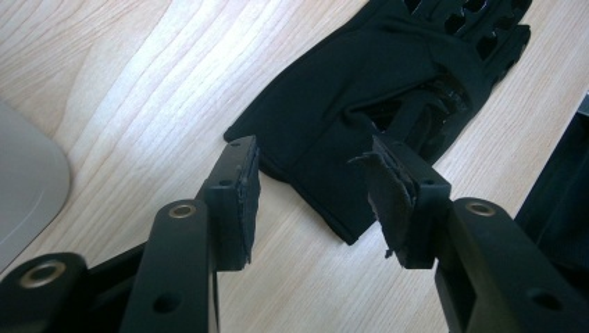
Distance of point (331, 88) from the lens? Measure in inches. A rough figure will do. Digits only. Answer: 7
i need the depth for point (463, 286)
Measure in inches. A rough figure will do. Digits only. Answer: 3
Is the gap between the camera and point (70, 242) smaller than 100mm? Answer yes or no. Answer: no
